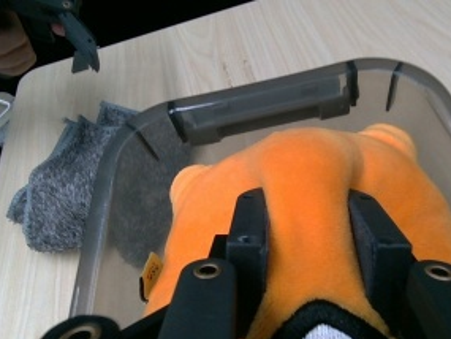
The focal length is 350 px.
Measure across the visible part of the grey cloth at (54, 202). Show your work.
Physical span: about 13.1 cm
Edge pixels: (35, 250), (88, 121)
Apparent span = sqrt((88 - 35)^2 + (250 - 121)^2) = 139 px
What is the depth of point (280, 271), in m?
0.082
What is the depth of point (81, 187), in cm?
26.7
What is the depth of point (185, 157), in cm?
19.6
